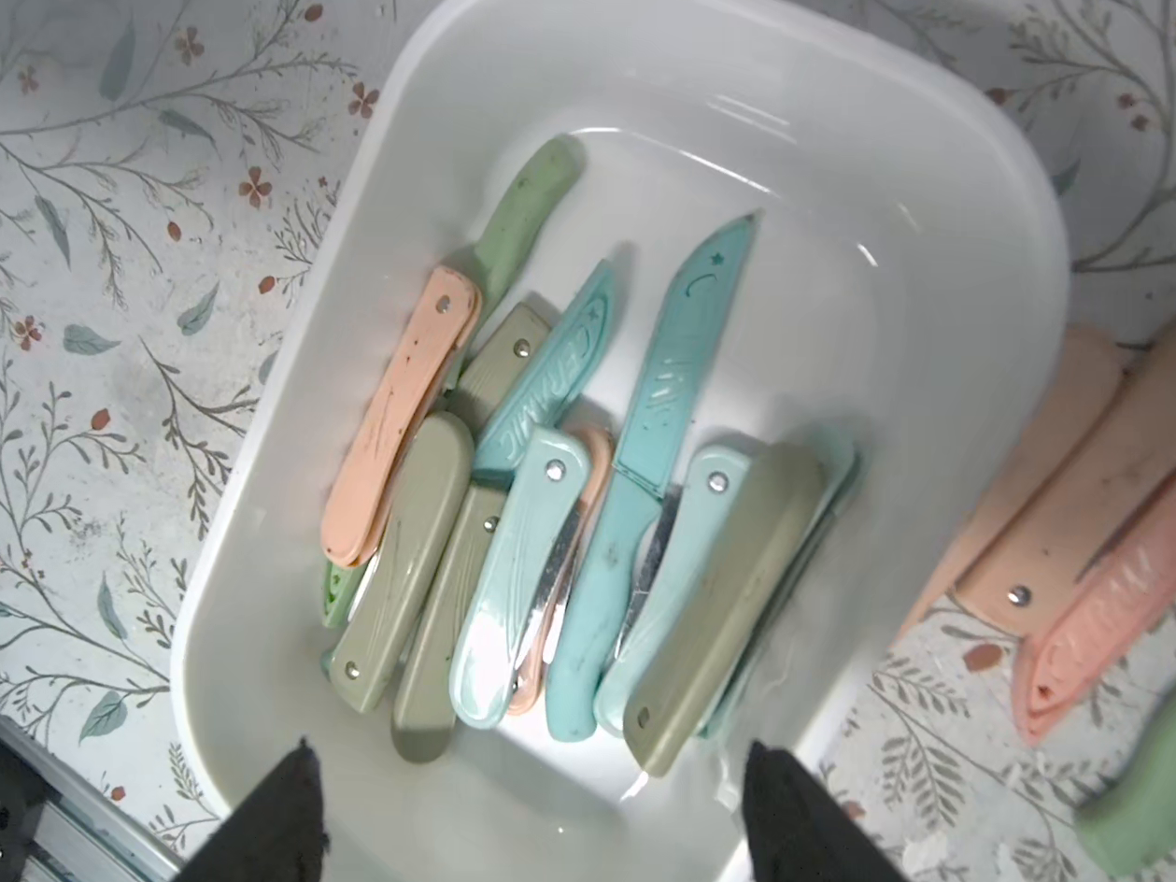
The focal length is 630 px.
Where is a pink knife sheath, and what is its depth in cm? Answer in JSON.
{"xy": [445, 315], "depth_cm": 20.4}
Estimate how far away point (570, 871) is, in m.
0.188
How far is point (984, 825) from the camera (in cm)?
19.1
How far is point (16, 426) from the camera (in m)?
0.285
